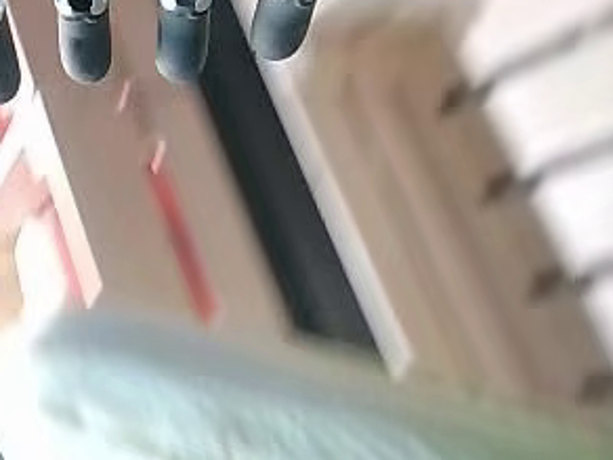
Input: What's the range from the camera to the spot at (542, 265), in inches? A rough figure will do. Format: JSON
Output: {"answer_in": 21}
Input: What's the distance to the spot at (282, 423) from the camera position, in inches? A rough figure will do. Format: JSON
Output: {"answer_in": 5}
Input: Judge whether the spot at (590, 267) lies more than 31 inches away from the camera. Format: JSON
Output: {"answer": false}
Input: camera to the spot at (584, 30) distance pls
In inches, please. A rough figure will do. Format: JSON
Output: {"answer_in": 20}
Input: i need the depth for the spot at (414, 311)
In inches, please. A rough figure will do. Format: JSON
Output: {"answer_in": 20}
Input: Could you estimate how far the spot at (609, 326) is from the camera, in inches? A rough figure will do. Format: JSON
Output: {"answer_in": 21}
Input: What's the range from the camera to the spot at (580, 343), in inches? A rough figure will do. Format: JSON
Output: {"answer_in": 21}
